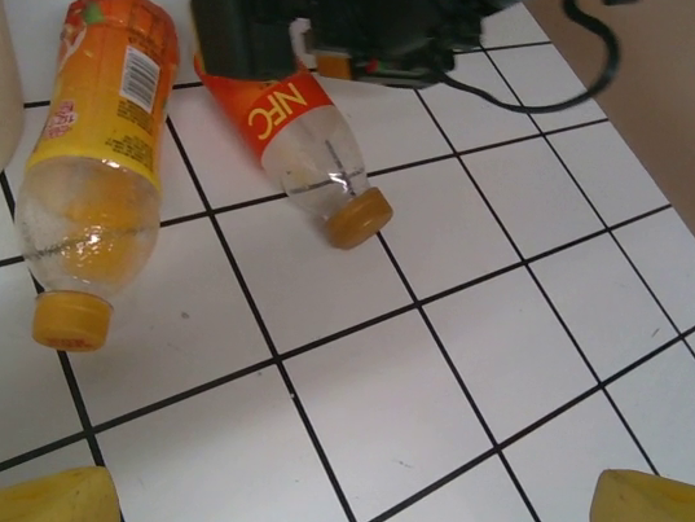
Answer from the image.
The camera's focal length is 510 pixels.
Prompt: In the hand cam, gripper up or down to aim squarely at the orange label located at column 118, row 51?
Response: Needs to go up.

Prompt: For the TCP to reach the orange NFC bottle located at column 302, row 141, what translation is needed in the TCP frame (inches)?
Response: That's 1 inch to the left, 1 inch up and 9 inches forward.

Prompt: How much left-right adjustment before the fingers are lined up with the yellow-orange juice bottle located at column 88, row 194 (inches)?
Response: Roughly 5 inches to the left.

